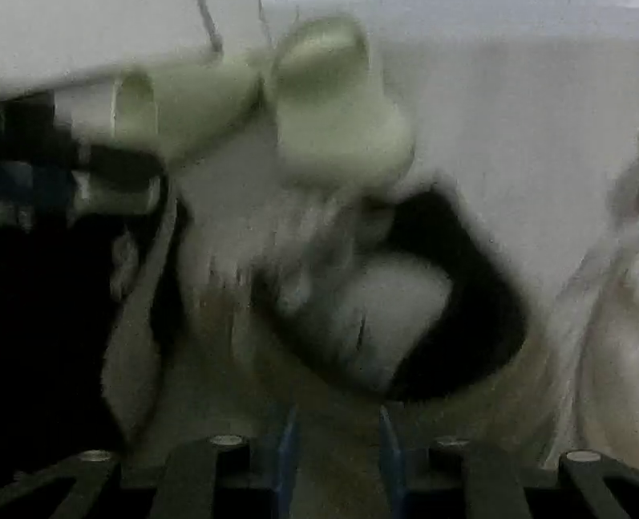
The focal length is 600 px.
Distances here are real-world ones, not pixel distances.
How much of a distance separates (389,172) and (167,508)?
14.37 inches

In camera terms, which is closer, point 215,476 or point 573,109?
point 215,476

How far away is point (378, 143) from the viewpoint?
0.422 m

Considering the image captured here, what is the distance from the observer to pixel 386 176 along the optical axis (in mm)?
415

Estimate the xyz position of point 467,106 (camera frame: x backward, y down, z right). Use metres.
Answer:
(-0.461, -0.124, 0.119)

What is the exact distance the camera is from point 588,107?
42.5cm

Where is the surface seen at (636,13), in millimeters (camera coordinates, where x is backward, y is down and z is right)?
(-470, -233, 295)

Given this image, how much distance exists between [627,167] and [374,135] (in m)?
0.183

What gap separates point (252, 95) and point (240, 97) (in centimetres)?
1.5

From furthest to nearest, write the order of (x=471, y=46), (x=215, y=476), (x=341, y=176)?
(x=471, y=46), (x=341, y=176), (x=215, y=476)

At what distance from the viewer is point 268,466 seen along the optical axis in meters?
0.090

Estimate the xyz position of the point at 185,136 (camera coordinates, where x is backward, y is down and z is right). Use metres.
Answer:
(-0.531, -0.112, -0.123)

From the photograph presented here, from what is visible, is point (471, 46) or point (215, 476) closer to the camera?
point (215, 476)

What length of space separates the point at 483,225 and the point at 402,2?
0.316 m

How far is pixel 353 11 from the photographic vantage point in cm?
58.9

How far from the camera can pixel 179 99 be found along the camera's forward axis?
527 millimetres

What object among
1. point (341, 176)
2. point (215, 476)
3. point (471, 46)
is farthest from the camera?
point (471, 46)

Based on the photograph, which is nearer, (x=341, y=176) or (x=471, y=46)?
(x=341, y=176)

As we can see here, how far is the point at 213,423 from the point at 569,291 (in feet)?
0.647

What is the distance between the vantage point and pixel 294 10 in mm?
617

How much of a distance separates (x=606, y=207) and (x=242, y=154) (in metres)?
0.303

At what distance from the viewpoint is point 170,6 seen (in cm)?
66.5

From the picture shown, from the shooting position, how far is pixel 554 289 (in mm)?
305
